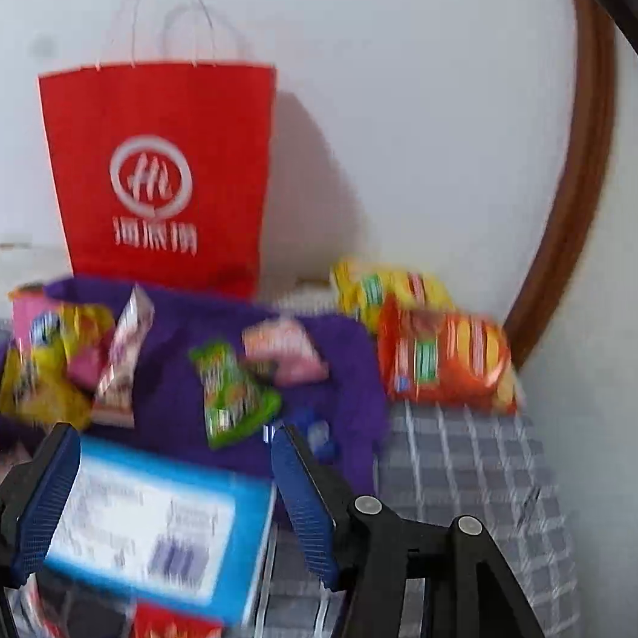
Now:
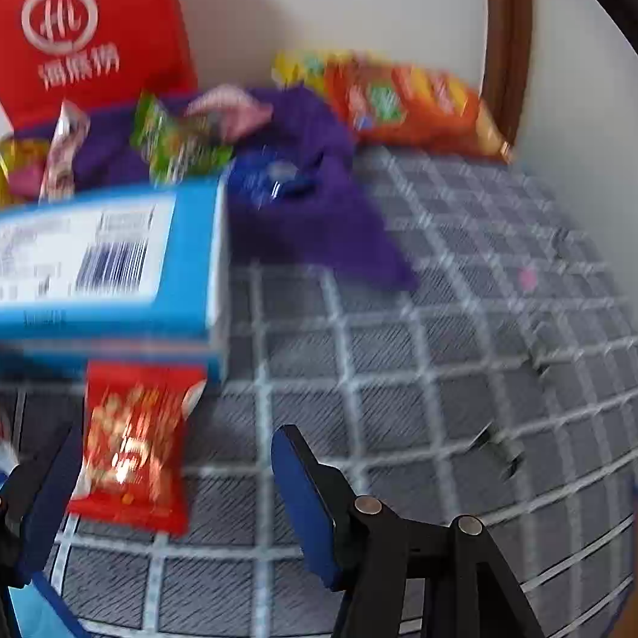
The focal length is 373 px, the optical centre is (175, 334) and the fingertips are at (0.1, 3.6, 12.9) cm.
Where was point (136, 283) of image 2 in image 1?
[197, 586]
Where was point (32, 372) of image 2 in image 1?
[83, 584]
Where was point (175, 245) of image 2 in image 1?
[230, 562]
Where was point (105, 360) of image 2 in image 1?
[150, 602]
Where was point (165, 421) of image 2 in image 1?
out of view
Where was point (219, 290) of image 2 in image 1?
[253, 597]
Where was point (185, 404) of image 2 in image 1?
out of view
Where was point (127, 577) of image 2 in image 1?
out of view
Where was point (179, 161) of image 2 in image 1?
[237, 410]
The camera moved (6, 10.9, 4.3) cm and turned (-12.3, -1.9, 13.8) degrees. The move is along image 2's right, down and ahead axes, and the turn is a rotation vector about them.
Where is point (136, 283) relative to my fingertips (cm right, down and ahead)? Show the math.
Same point in image 1: (197, 586)
Lens distortion: too large to triangulate
Depth by eye ≈ 14.9 cm
Right of the camera = (x − centre x) × depth / focal length = (136 − 175) × 14.9 / 373 = -1.6 cm
Down from the camera = (y − centre y) × depth / focal length = (283 − 334) × 14.9 / 373 = -2.0 cm
From the fingertips = (right, down, depth) − fingertips = (-1.6, -2.0, 14.9) − (0.1, 3.6, 12.9) = (-1.7, -5.6, 2.0) cm
Between the fingers? no
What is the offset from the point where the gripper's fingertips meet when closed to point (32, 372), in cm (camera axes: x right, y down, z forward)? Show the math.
Same point in image 1: (83, 584)
Lens distortion: too large to triangulate
Depth by eye ≈ 19.3 cm
Right of the camera ≈ -7.9 cm
Down from the camera ≈ 2.1 cm
From the fingertips = (right, down, depth) − fingertips = (-7.9, 2.1, 19.3) − (0.1, 3.6, 12.9) = (-8.0, -1.5, 6.4) cm
Between the fingers? no
